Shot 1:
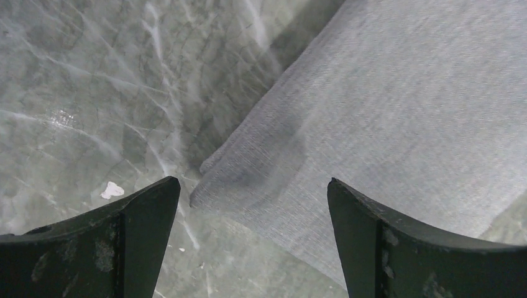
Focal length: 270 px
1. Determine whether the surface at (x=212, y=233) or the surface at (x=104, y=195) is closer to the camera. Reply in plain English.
Between the surface at (x=104, y=195) and the surface at (x=212, y=233), the nearer to the camera turns out to be the surface at (x=104, y=195).
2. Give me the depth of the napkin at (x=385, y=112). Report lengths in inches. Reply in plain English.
The distance between the lens and the napkin at (x=385, y=112) is 7.1 inches.
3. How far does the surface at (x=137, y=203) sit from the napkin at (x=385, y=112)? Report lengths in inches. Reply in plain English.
Measured in 3D, the distance from the napkin at (x=385, y=112) to the surface at (x=137, y=203) is 6.2 inches.
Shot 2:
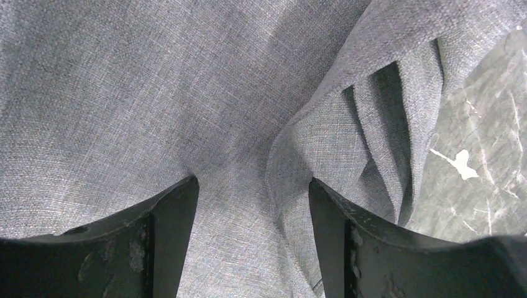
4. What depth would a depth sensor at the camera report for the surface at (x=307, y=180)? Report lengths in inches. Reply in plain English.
The surface at (x=307, y=180) lies at roughly 6.3 inches from the camera.
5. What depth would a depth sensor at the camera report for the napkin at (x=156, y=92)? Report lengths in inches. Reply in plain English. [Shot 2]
Relative to the camera, the napkin at (x=156, y=92) sits at a depth of 4.8 inches.
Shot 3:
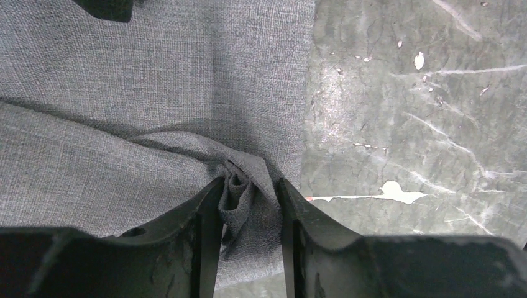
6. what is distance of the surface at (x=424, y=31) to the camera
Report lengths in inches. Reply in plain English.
In this image, the depth of the surface at (x=424, y=31) is roughly 5.2 inches.
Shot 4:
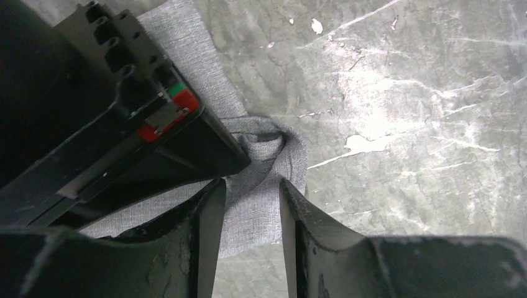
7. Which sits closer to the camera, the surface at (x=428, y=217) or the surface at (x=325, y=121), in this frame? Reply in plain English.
Measured from the camera, the closer of the surface at (x=428, y=217) and the surface at (x=325, y=121) is the surface at (x=325, y=121).
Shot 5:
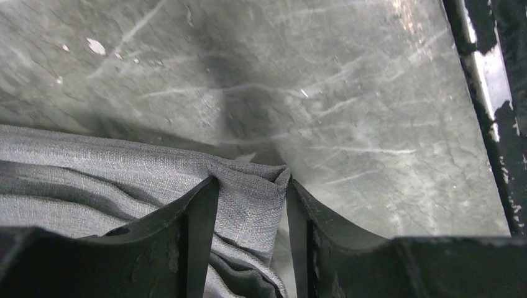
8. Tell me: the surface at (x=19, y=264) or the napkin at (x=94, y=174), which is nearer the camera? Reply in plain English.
Of the surface at (x=19, y=264) and the napkin at (x=94, y=174), the shallower in depth is the surface at (x=19, y=264).
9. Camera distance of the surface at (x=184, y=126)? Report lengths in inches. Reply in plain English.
From where the picture was taken, the surface at (x=184, y=126) is about 5.5 inches away.
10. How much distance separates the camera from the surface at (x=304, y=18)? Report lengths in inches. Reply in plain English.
The surface at (x=304, y=18) has a depth from the camera of 4.3 inches.
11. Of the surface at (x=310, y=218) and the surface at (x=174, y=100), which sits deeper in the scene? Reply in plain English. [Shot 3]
Comparing how far the surface at (x=310, y=218) and the surface at (x=174, y=100) are from the camera, the farther is the surface at (x=174, y=100).
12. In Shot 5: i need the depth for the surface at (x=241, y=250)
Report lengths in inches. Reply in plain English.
The surface at (x=241, y=250) appears at a camera distance of 6.6 inches.
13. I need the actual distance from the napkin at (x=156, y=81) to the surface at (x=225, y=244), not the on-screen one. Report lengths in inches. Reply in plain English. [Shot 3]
Going straight from the napkin at (x=156, y=81) to the surface at (x=225, y=244) covers 3.4 inches.
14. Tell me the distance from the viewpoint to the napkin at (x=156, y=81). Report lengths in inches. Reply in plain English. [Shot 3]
From where the picture was taken, the napkin at (x=156, y=81) is about 4.9 inches away.
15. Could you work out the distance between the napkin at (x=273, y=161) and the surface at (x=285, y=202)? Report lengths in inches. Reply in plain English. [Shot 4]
The Euclidean distance from the napkin at (x=273, y=161) to the surface at (x=285, y=202) measures 2.0 inches.
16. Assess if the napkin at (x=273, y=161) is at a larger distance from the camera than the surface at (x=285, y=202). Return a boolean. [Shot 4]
true
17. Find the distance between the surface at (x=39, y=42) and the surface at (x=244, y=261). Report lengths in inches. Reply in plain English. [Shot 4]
The real-world distance between the surface at (x=39, y=42) and the surface at (x=244, y=261) is approximately 7.2 inches.
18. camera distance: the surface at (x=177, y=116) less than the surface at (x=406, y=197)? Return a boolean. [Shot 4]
true
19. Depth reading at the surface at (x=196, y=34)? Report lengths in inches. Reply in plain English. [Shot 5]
In camera coordinates, the surface at (x=196, y=34) has a depth of 4.6 inches.
